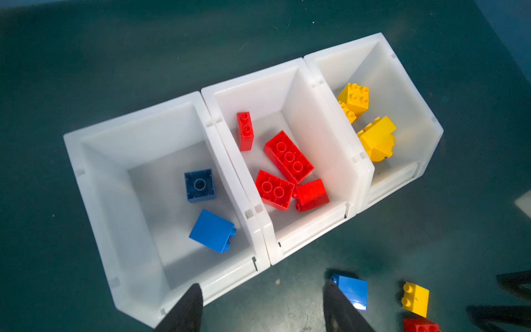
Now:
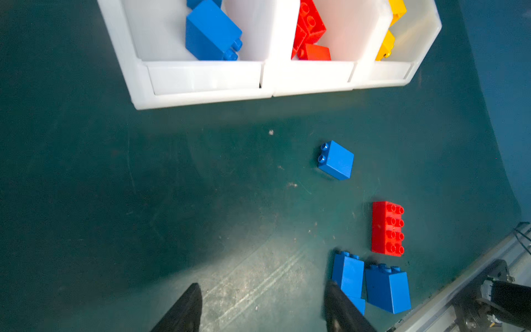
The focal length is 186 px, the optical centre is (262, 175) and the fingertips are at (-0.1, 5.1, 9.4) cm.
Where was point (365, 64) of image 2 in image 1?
[357, 201]
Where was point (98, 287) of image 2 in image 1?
out of view
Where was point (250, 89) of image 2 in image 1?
[248, 275]
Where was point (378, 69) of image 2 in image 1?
[377, 191]
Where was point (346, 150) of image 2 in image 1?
[357, 280]
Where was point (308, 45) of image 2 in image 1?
[299, 188]
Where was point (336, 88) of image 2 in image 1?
[335, 226]
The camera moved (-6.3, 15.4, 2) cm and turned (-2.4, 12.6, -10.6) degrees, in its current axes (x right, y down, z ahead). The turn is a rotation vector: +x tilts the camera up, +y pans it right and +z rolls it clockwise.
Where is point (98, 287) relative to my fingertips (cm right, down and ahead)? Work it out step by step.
Same point in image 1: out of view, so can't triangulate
Depth ≈ 13.6 cm
Right of the camera ≈ -12.1 cm
Down from the camera ≈ 7.7 cm
Offset = (right, down, depth) − fingertips = (-12.1, 7.7, 13.6) − (-0.1, 5.1, 9.4) = (-12.0, 2.6, 4.2) cm
Between the fingers? no
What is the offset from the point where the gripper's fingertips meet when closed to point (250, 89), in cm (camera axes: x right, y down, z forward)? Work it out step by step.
Same point in image 1: (248, 275)
Lens distortion: small, but non-square pixels can throw off triangulation
Depth ≈ 16.9 cm
Right of the camera ≈ -1.1 cm
Down from the camera ≈ -7.3 cm
Offset = (right, down, depth) − fingertips = (-1.1, -7.3, 16.9) − (-0.1, 5.1, 9.4) = (-1.0, -12.4, 7.5) cm
Between the fingers? no
